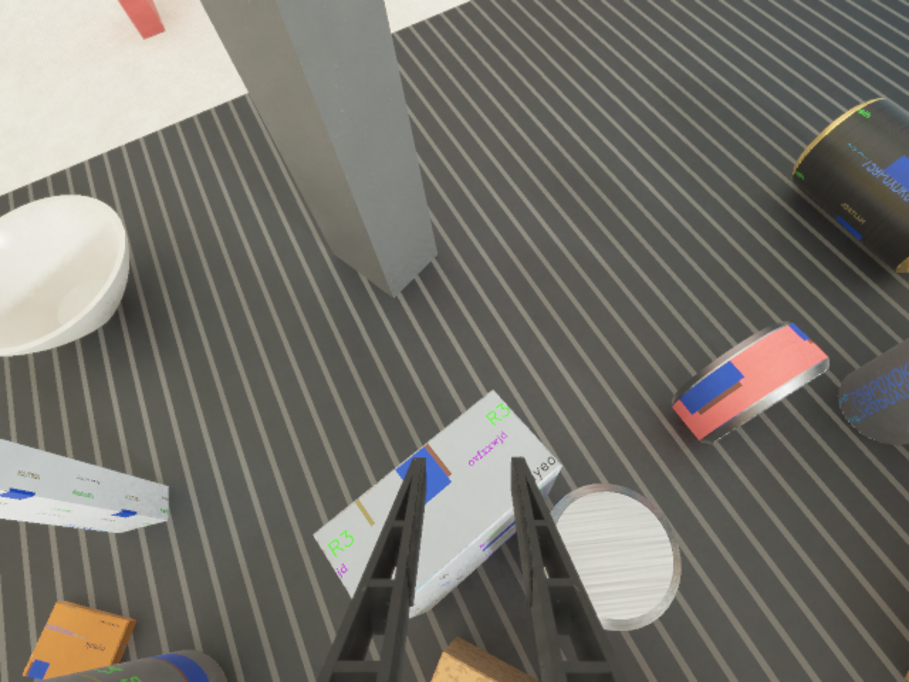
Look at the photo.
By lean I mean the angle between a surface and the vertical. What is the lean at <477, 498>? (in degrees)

90°

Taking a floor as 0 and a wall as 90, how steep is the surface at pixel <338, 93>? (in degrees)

90°

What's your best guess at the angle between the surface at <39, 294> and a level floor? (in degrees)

46°

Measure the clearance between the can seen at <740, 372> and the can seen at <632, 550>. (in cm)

8cm

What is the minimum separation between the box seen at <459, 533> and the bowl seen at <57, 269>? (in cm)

27cm

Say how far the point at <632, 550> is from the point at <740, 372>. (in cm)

14cm

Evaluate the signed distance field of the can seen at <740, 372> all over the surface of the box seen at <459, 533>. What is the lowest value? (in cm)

10cm

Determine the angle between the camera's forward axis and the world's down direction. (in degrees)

26°

